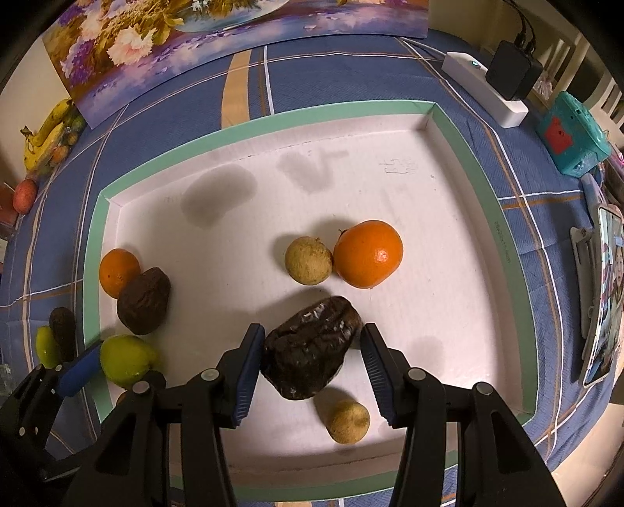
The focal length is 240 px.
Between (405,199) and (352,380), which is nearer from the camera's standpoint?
(352,380)

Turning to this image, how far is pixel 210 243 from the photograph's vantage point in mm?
148

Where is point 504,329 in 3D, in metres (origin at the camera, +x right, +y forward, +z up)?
(0.125, 0.113, -0.040)

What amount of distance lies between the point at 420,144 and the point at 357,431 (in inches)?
7.69

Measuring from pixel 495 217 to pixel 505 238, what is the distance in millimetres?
14

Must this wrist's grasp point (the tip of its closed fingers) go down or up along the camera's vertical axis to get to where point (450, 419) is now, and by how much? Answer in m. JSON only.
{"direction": "down", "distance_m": 0.017}

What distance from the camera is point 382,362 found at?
84 mm

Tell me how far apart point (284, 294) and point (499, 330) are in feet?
0.462

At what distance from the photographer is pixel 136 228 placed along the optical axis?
0.158 m

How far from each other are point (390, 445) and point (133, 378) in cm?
15.9

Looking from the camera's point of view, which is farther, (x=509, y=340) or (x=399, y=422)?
(x=509, y=340)

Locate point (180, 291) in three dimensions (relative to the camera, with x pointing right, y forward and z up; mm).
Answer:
(-86, 141, -16)

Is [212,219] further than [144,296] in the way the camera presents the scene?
Yes

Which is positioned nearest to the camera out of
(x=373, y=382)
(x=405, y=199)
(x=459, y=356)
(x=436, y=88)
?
(x=373, y=382)

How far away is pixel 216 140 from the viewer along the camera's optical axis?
5.67 inches

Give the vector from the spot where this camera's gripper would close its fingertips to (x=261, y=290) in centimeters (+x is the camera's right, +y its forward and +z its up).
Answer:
(-3.0, 0.8, 2.3)

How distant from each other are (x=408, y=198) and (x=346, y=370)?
0.371ft

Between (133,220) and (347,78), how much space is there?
0.238 meters

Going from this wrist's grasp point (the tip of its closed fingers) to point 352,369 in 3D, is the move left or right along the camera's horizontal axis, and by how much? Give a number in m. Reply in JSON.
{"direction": "right", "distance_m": 0.022}

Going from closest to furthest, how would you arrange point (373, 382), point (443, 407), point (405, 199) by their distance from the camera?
point (443, 407) → point (373, 382) → point (405, 199)

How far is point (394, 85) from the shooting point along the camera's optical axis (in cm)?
17.2

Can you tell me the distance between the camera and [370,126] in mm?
153

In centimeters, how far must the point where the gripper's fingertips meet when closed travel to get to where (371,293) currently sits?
3.9

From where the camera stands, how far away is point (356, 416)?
0.101m

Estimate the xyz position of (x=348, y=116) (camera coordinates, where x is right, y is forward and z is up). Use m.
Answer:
(0.027, 0.144, 0.108)

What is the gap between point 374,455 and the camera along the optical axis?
0.354ft

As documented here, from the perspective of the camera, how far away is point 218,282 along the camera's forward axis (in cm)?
14.1
